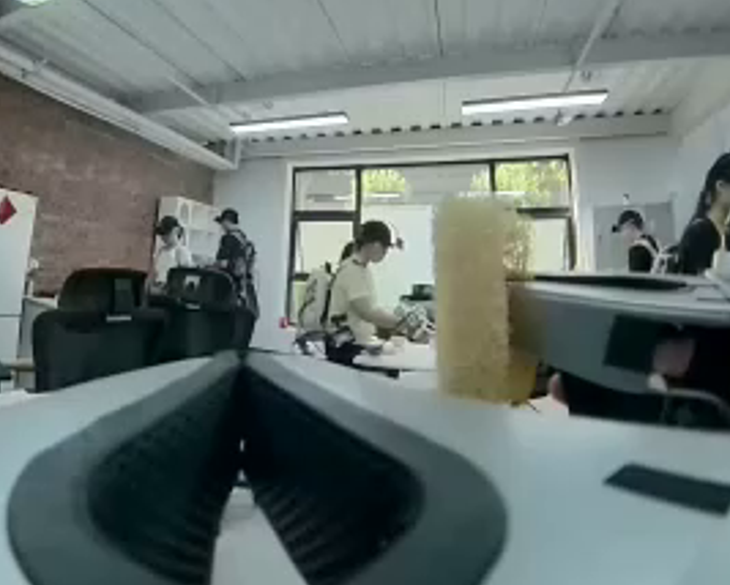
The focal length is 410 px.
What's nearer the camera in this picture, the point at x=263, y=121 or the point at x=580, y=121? Of the point at x=263, y=121 and the point at x=580, y=121, the one in front from the camera's view is the point at x=263, y=121.
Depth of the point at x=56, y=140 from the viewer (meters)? In this image, the depth of the point at x=56, y=140 is roughly 2.66 meters.
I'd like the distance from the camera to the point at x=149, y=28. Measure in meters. The distance between the lens and the point at x=149, y=28 is 2.24 meters.
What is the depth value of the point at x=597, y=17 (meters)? From the lens, the point at x=597, y=17 is about 2.23 meters away.
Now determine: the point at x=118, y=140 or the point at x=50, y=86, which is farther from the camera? Of the point at x=118, y=140 and the point at x=50, y=86, the one sitting further away is the point at x=118, y=140.
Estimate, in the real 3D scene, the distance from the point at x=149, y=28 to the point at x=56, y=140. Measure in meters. The direct distance between the point at x=149, y=28 and the point at x=56, y=140 works out to 1.35 meters.
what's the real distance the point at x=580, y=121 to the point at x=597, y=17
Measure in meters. The vector from the point at x=580, y=121 to the point at x=597, y=17 has a length of 2.27 meters.
